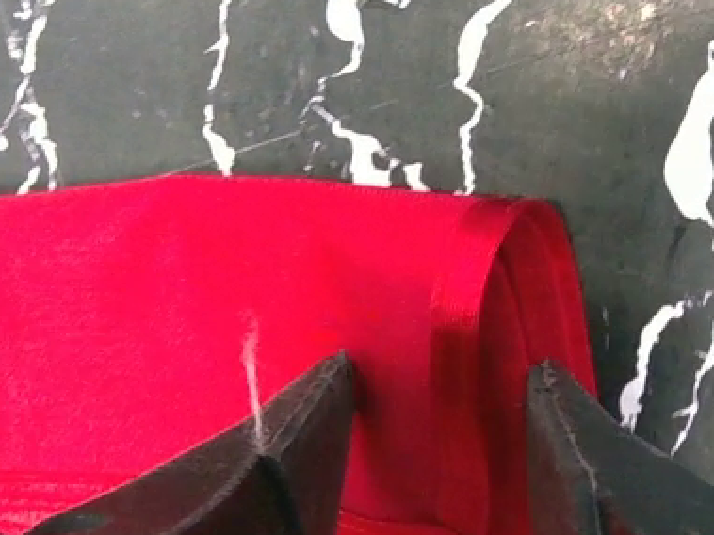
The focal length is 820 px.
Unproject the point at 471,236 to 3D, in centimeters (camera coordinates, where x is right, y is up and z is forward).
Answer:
(1.9, 0.5, 13.1)

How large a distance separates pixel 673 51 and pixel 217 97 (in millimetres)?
89

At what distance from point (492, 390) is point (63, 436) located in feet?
0.305

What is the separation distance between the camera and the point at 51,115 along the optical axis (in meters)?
0.185

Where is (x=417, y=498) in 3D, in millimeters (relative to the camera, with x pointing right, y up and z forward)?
(11, -42, 146)

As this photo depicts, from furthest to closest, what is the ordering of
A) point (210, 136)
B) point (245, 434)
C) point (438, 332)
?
point (210, 136) > point (438, 332) > point (245, 434)

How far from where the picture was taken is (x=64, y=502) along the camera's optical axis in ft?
0.591

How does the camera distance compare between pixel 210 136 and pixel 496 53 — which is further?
pixel 210 136

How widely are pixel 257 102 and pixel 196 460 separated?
8.7 centimetres

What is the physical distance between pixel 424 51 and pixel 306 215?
38 millimetres

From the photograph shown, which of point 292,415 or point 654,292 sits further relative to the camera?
point 654,292

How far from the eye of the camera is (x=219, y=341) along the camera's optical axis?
15.9 centimetres

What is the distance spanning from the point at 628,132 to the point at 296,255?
0.063 m

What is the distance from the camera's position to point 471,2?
14.7cm

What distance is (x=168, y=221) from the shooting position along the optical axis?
0.521 ft

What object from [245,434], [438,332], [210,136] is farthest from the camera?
[210,136]

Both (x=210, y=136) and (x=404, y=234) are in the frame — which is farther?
(x=210, y=136)

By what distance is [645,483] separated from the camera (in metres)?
0.083

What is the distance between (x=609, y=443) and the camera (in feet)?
0.315

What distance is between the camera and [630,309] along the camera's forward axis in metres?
0.147

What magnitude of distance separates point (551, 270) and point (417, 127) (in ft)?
0.125

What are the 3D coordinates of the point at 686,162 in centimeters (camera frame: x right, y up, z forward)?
(5.8, 1.9, 13.8)

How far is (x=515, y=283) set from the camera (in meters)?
0.140
